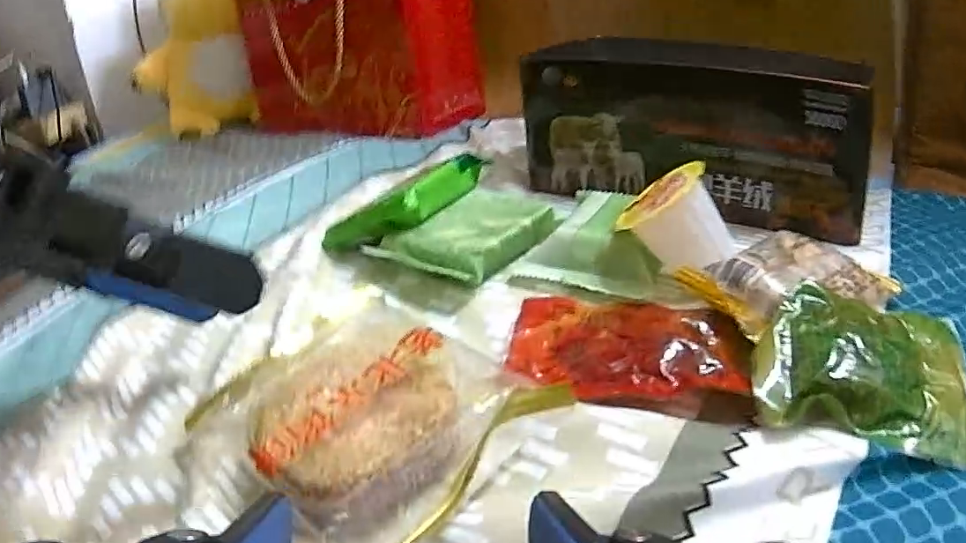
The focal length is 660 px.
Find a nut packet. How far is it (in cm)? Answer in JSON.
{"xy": [795, 265], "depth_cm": 21.6}
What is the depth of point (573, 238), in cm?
28.2
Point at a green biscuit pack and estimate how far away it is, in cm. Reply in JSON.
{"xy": [416, 199], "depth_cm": 31.1}
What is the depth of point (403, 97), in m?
0.519
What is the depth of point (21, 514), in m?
0.191
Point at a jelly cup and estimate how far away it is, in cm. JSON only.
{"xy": [680, 217], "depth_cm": 23.4}
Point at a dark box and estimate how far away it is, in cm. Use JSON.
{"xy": [698, 137], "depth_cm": 30.8}
